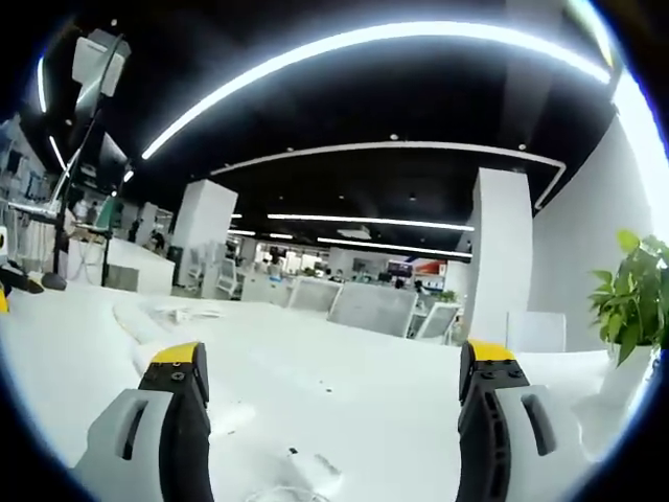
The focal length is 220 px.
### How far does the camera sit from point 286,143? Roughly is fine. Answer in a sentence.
Along the camera's viewing axis, point 286,143 is 3.07 m out.

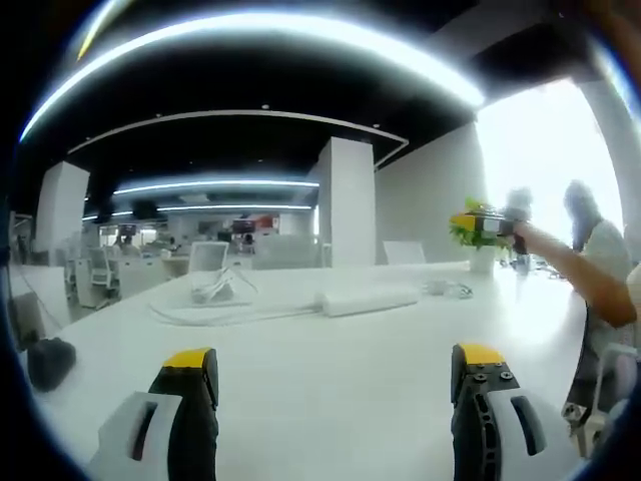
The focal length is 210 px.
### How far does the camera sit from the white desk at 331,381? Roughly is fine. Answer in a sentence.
Along the camera's viewing axis, the white desk at 331,381 is 0.17 m out.

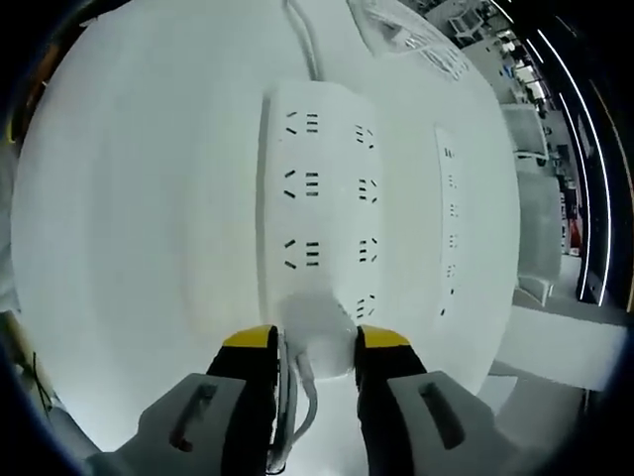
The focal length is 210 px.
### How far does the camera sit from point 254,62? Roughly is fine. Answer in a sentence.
Along the camera's viewing axis, point 254,62 is 0.14 m out.

